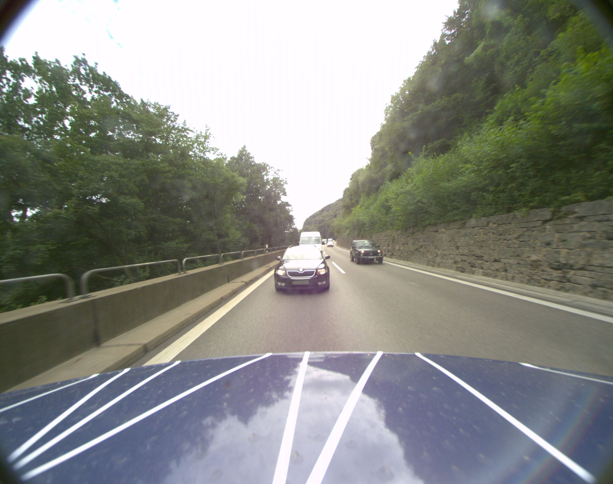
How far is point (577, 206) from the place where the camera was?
5410 millimetres

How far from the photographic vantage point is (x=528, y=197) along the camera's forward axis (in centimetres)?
684

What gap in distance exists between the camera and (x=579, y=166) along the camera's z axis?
219 inches

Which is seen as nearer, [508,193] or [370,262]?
[508,193]

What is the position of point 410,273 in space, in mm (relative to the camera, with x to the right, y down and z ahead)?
(5107, 1446, 10666)

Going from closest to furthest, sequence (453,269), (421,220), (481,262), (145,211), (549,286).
(549,286), (481,262), (453,269), (145,211), (421,220)

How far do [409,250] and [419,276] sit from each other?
487 cm

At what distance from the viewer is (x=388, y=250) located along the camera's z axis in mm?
17991

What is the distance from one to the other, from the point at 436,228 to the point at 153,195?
56.0 feet

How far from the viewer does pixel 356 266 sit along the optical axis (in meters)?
14.1

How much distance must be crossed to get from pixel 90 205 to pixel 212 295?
29.4 feet

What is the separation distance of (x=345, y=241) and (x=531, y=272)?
141ft

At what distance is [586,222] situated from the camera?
203 inches

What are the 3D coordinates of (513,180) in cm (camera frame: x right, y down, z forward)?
(678, -211, 711)

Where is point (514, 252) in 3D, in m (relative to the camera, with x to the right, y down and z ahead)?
(6.51, 0.27, 6.79)

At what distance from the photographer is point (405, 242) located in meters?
15.0

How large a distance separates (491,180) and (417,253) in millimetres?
6016

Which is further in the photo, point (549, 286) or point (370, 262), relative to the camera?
point (370, 262)

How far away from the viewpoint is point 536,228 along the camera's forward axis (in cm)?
632

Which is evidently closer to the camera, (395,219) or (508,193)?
(508,193)

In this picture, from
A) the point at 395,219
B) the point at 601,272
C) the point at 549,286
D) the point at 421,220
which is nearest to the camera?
the point at 601,272

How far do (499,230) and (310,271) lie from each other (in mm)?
6790

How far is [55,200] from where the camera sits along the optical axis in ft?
30.8
